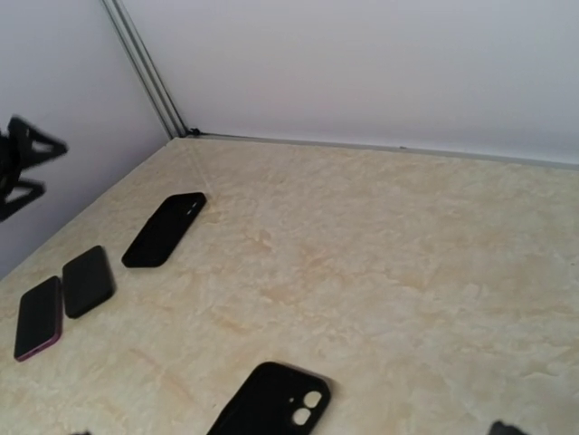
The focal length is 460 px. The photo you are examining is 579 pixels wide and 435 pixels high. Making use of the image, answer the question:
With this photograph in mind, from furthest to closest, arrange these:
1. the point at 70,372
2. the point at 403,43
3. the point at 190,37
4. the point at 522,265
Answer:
the point at 190,37
the point at 403,43
the point at 70,372
the point at 522,265

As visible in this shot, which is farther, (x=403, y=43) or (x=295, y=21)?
(x=295, y=21)

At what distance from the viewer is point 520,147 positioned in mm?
534

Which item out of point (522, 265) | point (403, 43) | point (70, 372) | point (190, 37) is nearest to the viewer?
point (522, 265)

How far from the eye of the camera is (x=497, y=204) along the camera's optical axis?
0.469m

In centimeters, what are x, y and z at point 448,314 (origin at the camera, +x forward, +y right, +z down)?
(38.4, 14.2, 8.3)

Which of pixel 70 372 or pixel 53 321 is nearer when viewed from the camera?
pixel 70 372

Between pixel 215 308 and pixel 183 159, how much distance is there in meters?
0.428

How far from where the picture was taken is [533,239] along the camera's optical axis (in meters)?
0.412

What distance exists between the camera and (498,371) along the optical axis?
325 mm

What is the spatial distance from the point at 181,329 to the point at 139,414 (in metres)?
0.104

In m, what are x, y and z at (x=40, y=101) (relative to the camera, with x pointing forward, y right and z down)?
(0.786, -0.456, -0.216)

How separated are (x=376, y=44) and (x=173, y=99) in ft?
1.758

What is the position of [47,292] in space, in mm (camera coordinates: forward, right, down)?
(627, -348, 109)

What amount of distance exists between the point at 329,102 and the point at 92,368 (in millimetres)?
493

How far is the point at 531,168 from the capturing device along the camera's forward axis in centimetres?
49.3

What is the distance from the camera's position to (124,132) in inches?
36.59

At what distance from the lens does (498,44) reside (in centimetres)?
47.0

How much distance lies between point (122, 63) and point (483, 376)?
86.8 cm

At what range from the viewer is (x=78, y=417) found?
42.8 cm

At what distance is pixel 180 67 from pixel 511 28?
24.50 inches

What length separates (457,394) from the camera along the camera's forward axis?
0.323m

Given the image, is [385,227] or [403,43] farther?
[403,43]
